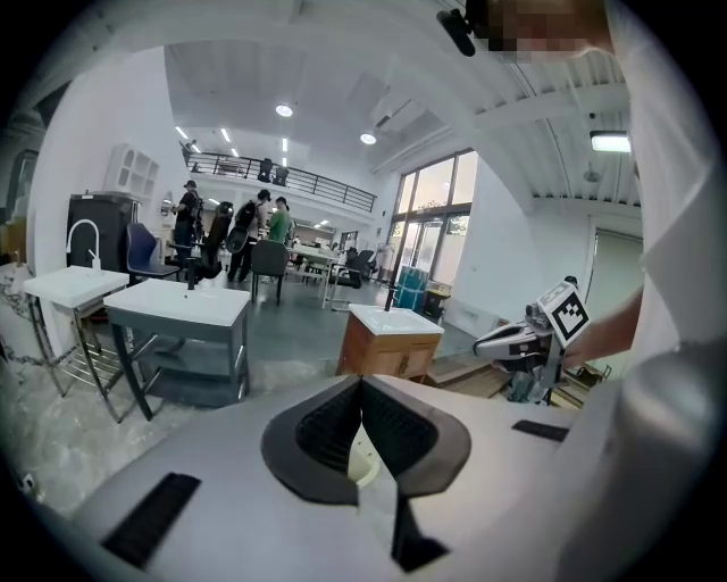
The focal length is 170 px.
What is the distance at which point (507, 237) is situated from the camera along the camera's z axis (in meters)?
2.45

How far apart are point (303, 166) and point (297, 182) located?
0.63 m

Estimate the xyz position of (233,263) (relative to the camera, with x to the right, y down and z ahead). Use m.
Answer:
(-2.097, -0.475, 2.447)

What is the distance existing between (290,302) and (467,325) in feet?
10.29

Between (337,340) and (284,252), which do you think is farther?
(284,252)

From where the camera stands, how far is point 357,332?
1.10 metres

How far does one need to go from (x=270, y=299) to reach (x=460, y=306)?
3396 mm

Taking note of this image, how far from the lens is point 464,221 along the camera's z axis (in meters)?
3.65

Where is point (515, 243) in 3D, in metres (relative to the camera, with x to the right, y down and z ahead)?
(2.682, -0.831, 2.316)

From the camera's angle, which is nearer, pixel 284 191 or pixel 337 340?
pixel 337 340

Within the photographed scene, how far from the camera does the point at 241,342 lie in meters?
0.95

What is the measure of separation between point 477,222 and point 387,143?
4434 mm

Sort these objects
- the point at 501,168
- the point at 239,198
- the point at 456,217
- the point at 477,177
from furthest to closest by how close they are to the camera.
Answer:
the point at 239,198 > the point at 456,217 > the point at 477,177 > the point at 501,168

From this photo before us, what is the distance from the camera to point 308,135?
459.2 cm

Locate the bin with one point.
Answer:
(361, 460)

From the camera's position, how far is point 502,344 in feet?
0.71

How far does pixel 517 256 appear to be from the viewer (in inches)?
89.65

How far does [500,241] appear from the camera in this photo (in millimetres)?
2565
